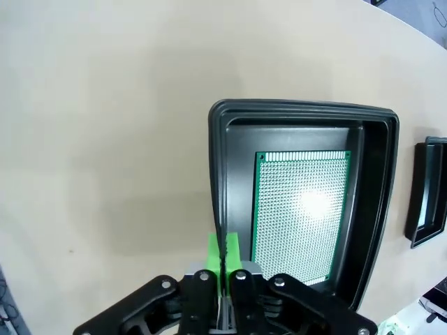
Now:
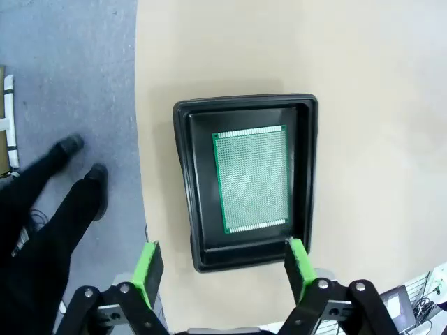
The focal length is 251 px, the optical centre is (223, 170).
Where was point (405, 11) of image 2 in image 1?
[291, 40]
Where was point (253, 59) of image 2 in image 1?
[63, 142]
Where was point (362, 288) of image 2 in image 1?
on the gripper
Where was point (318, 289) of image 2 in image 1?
on the gripper
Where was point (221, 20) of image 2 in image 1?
[34, 102]
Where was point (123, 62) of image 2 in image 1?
hidden
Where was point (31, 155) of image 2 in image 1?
out of view
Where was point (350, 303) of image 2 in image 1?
on the gripper
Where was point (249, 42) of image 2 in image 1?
[59, 124]
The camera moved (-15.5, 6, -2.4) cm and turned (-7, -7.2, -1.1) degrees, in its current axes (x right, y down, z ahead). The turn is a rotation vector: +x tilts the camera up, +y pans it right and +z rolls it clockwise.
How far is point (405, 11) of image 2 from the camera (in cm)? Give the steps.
In image 1: (291, 40)
Lens distortion: too large to triangulate
Depth ≈ 23.7 cm
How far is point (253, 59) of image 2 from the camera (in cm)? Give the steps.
In image 1: (63, 142)
Lens distortion: too large to triangulate
Depth ≈ 24.0 cm
